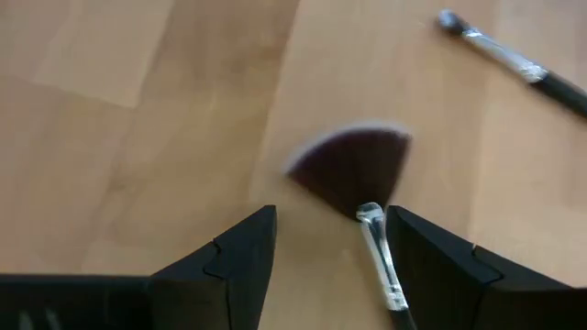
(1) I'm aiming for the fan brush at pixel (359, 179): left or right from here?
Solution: Right.
